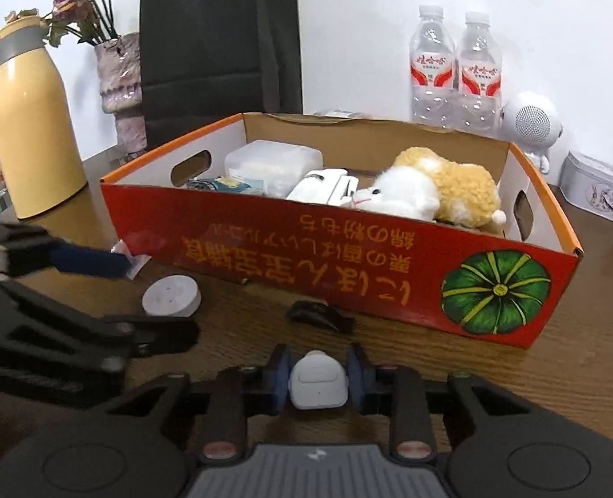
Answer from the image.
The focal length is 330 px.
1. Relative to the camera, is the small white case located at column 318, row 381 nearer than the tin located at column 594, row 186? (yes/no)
yes
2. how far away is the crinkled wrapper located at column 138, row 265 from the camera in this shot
24.0cm
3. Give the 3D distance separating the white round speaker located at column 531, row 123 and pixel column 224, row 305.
39.6cm
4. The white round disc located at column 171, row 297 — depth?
20.2cm
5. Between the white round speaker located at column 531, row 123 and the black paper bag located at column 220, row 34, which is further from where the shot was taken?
the black paper bag
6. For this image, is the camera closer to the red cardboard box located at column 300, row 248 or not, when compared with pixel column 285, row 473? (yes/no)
no
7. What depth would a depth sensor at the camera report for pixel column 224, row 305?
20.8cm
